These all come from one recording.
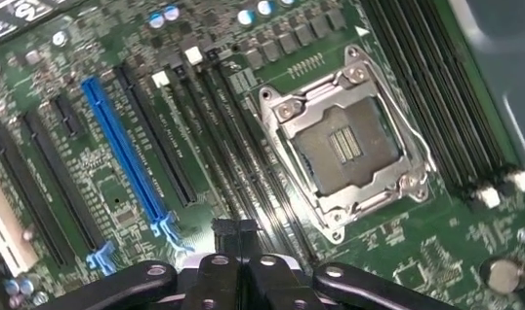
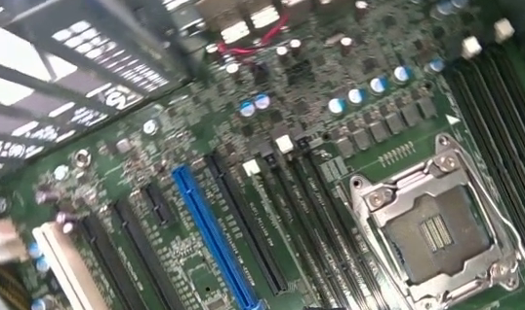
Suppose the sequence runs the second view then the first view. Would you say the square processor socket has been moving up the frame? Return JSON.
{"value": "yes"}
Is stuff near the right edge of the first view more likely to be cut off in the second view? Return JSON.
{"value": "yes"}
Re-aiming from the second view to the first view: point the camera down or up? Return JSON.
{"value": "down"}
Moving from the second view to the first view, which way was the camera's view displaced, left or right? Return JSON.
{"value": "right"}
